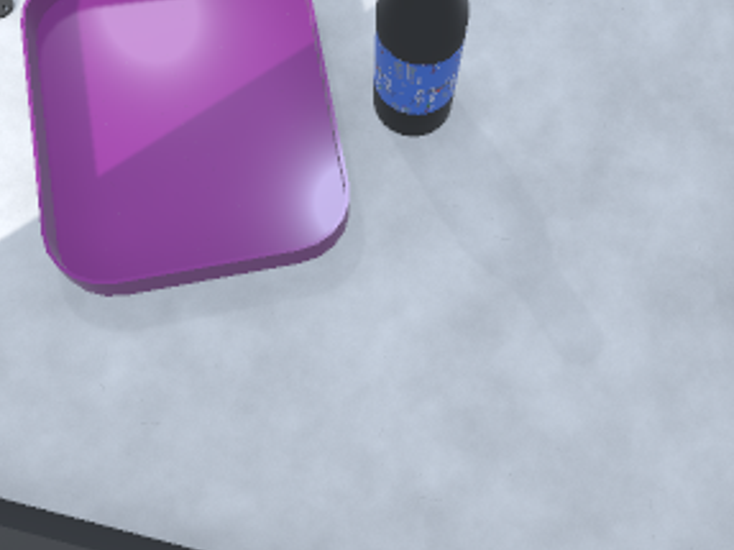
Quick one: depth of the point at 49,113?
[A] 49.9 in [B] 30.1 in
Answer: B
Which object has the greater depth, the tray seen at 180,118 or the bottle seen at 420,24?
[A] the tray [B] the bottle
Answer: A
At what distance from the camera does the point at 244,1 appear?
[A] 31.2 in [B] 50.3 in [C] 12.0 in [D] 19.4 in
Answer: A
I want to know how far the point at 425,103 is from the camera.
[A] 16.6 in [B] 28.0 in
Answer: B
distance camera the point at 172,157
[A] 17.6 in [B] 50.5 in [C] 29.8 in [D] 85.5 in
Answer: C
